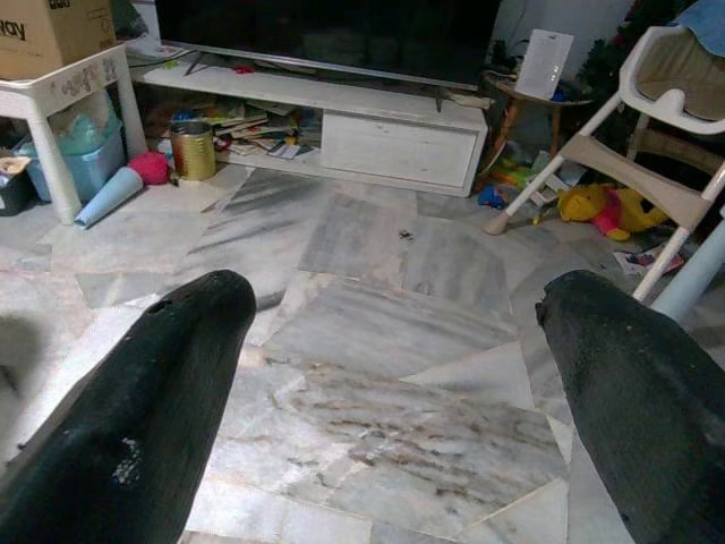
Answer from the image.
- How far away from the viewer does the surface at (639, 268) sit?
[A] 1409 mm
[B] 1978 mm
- [A] 1409 mm
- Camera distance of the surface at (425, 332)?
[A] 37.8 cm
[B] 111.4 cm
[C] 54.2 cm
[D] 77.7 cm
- [B] 111.4 cm
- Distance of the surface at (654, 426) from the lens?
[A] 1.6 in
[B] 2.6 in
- [B] 2.6 in
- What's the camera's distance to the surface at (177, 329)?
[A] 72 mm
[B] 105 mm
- [A] 72 mm
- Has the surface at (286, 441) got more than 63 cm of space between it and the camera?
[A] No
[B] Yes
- [B] Yes
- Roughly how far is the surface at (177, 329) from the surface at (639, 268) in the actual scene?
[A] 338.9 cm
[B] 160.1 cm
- [B] 160.1 cm
